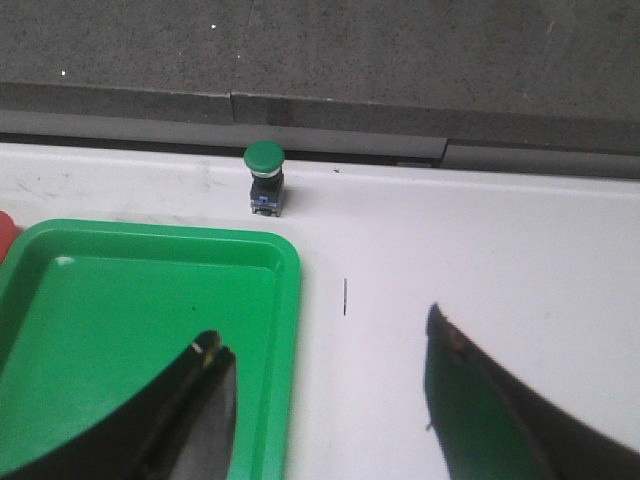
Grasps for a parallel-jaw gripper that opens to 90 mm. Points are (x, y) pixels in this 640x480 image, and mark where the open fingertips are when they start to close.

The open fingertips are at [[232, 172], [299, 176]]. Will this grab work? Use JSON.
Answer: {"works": true}

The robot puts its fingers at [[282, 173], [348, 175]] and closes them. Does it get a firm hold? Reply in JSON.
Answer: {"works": false, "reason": "finger_hits_object"}

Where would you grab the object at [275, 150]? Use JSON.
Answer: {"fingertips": [[235, 177], [295, 173]]}

